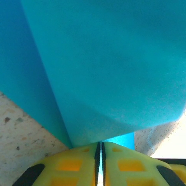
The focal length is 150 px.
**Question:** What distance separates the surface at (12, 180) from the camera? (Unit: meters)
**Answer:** Approx. 0.065 meters.

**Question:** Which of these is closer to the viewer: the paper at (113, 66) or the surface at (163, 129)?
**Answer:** The paper at (113, 66).

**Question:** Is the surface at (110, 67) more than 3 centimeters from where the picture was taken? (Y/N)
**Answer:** Y.

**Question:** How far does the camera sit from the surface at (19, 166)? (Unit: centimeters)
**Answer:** Approx. 6.4 centimeters.

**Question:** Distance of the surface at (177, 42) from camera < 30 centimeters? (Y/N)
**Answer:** Y.

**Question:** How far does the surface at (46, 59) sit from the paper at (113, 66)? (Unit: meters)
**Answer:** Approx. 0.034 meters.

